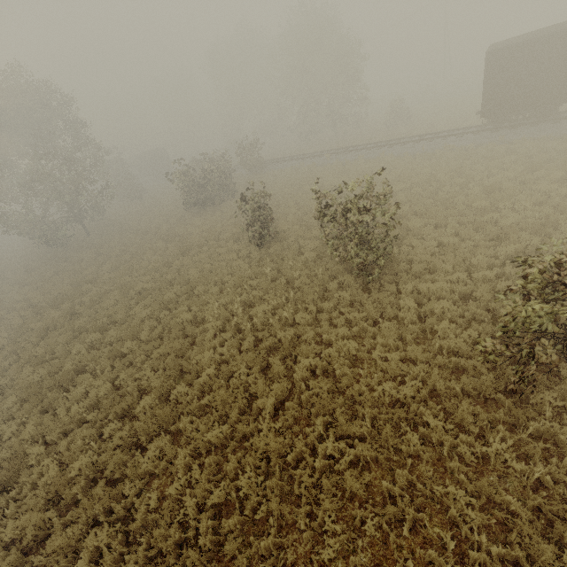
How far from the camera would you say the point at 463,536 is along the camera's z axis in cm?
468

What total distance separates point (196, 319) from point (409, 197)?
42.4 ft

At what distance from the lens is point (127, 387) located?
9.85 metres

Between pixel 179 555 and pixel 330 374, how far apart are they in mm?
5053

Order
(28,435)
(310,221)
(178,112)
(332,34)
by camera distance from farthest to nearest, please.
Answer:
(178,112), (332,34), (310,221), (28,435)

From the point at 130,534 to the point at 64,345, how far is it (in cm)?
968

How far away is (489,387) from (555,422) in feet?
3.67

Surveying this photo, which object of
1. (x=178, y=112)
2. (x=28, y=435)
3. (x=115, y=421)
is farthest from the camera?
(x=178, y=112)

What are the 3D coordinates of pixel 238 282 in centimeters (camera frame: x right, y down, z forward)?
(-207, -6, 1312)

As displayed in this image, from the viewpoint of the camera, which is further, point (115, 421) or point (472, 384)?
point (115, 421)

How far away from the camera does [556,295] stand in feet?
18.0

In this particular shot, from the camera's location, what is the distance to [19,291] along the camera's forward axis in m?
21.0

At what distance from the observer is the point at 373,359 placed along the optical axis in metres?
8.13

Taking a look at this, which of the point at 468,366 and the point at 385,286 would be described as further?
the point at 385,286

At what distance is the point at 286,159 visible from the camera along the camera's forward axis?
105 feet

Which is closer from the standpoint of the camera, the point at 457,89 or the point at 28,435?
the point at 28,435

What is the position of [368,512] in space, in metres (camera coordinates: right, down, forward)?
(1.59, 4.27, 5.28)

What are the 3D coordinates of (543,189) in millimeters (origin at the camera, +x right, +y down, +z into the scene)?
(11142, -4043, 12148)

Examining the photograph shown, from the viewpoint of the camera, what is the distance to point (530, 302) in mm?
5434

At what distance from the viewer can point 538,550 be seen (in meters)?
4.17
